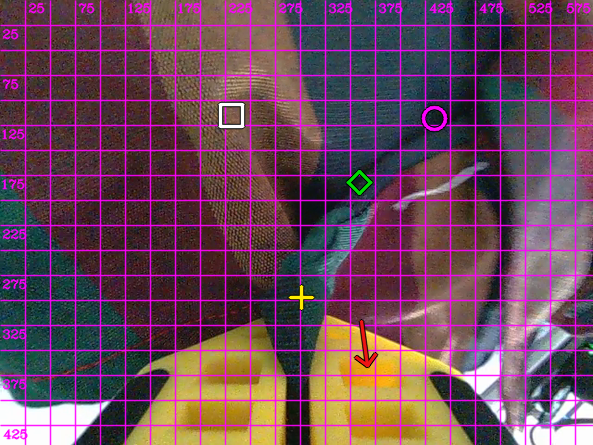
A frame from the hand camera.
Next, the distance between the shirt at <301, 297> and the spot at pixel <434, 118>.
8.0 centimeters

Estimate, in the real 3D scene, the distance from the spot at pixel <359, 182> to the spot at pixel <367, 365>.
5.1 centimeters

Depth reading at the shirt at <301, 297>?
6.9 centimeters

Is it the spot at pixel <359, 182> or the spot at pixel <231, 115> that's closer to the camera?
the spot at pixel <231, 115>

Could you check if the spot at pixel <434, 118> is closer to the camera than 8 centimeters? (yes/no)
no

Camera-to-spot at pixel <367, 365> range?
7.1 centimeters

